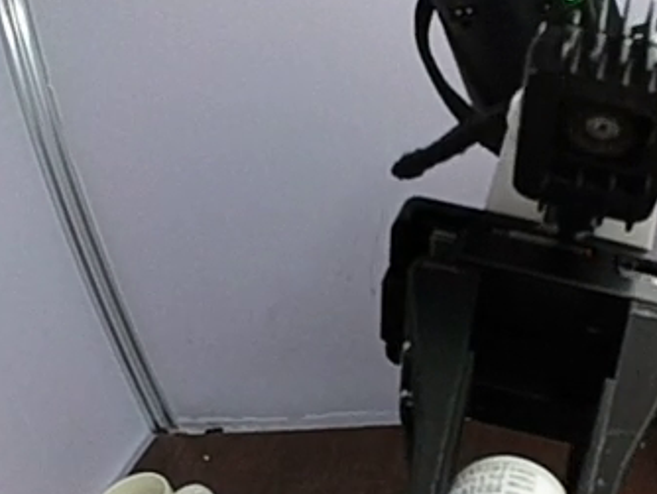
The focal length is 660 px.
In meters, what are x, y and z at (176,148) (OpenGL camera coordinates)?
(-0.191, 0.124, -0.813)

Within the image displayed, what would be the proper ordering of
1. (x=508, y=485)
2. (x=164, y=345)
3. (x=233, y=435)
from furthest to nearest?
1. (x=164, y=345)
2. (x=233, y=435)
3. (x=508, y=485)

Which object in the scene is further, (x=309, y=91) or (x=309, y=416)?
(x=309, y=416)

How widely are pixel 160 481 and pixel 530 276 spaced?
590 mm

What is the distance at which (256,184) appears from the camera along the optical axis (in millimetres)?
794

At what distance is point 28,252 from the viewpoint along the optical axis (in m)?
0.812

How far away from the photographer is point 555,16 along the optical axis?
0.680 feet

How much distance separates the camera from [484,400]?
0.202 m

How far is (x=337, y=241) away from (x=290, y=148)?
123 millimetres

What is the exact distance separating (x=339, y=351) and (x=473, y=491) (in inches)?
27.90

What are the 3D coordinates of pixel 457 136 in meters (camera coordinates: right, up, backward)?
(0.047, 0.042, -0.245)

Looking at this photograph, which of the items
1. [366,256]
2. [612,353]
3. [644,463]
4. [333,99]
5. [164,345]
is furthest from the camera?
[164,345]

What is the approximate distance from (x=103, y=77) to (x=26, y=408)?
41.5 cm

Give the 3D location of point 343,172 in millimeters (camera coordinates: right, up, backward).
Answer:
(16, 85, -754)

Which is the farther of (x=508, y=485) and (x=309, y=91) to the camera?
(x=309, y=91)

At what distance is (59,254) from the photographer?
2.835 ft

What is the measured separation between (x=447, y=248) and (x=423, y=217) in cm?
1.5

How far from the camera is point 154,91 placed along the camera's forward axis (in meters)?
0.794

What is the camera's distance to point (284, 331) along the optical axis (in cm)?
85.7

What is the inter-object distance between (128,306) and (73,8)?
1.354 ft

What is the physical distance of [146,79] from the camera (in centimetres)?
79.1

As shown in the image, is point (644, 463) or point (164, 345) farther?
point (164, 345)

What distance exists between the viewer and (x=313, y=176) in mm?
767
